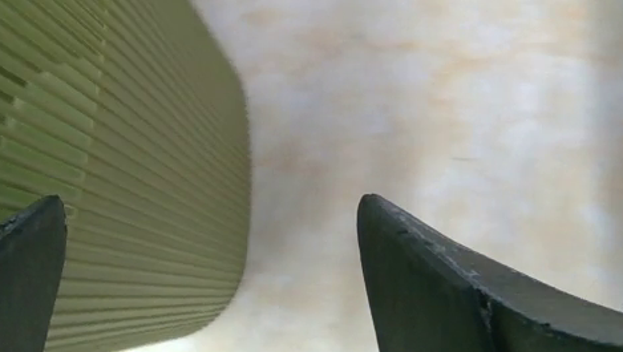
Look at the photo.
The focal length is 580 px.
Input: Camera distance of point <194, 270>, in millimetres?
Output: ~281 millimetres.
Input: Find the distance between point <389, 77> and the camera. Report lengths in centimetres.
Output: ~36.1 centimetres.
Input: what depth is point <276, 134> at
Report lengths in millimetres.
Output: ~368 millimetres.
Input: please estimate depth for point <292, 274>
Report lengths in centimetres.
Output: ~34.5 centimetres.
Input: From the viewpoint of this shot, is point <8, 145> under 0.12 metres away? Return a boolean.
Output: False
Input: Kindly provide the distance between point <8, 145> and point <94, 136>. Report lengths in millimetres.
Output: ~38 millimetres.
